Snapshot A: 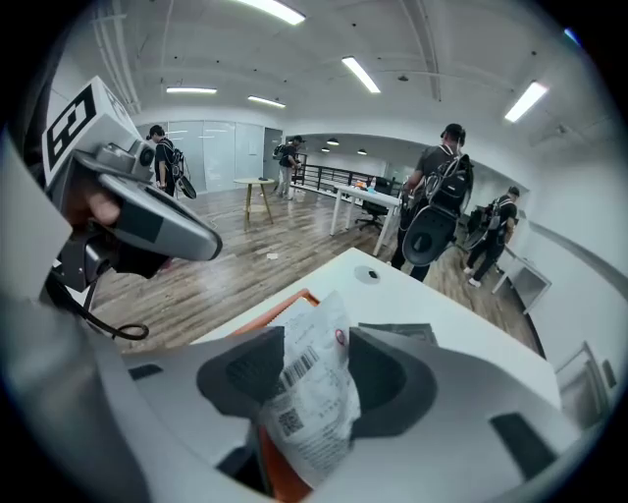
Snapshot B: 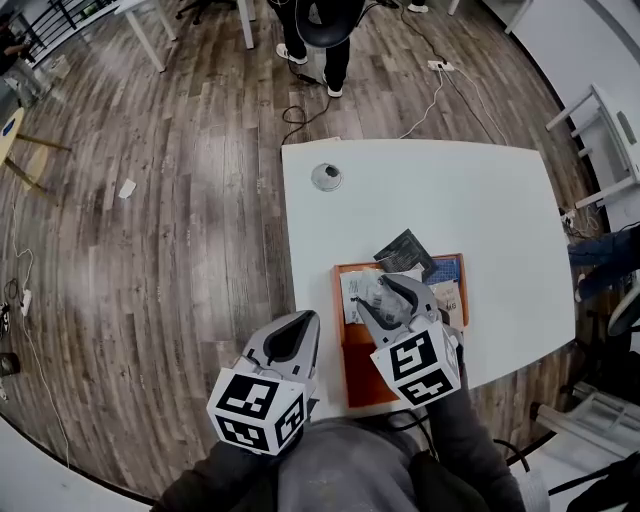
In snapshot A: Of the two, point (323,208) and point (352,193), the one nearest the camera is point (352,193).
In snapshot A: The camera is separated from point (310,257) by 1.73 m.
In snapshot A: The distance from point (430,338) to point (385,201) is 1.80 m.
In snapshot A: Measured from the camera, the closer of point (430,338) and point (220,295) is point (430,338).
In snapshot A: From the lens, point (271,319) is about 0.13 m away.
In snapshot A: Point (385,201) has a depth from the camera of 1.62 m.
